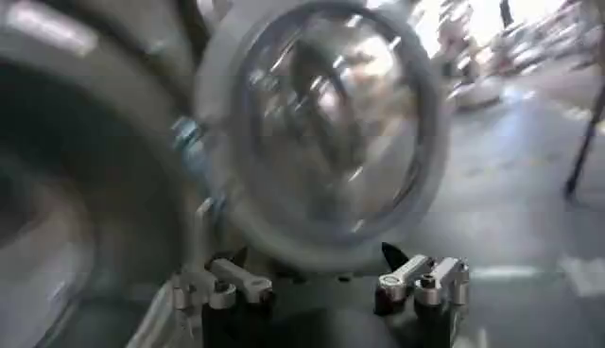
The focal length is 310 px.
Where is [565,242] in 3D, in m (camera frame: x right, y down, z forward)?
(0.742, 0.182, 0.875)

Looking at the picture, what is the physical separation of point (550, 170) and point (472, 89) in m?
2.864

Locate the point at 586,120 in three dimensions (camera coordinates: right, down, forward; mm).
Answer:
(1807, -366, 1978)

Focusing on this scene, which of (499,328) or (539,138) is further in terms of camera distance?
(539,138)

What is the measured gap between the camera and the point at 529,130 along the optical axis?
85.66 inches

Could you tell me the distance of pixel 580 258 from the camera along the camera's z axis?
0.792 metres

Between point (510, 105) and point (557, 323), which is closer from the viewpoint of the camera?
point (557, 323)

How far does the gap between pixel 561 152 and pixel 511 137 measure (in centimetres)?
63.2

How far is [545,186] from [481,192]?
0.243m

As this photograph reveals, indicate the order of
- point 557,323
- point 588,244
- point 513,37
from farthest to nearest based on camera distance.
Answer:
point 513,37
point 588,244
point 557,323

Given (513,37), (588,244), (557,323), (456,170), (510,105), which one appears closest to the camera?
(557,323)

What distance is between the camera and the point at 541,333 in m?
0.623

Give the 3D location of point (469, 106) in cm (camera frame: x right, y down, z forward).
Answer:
(211.2, -91.1, 394.9)

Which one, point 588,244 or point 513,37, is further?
point 513,37

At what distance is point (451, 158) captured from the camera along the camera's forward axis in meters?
2.226

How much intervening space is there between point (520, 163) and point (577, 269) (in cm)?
103.9

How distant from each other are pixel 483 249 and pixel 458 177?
860mm

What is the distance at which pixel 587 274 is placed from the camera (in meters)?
0.732

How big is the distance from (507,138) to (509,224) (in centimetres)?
140.6

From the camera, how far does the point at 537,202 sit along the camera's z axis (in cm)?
116.5

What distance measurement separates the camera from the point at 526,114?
274.2 centimetres

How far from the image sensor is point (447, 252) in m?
1.048

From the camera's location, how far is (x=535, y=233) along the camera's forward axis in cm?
96.9
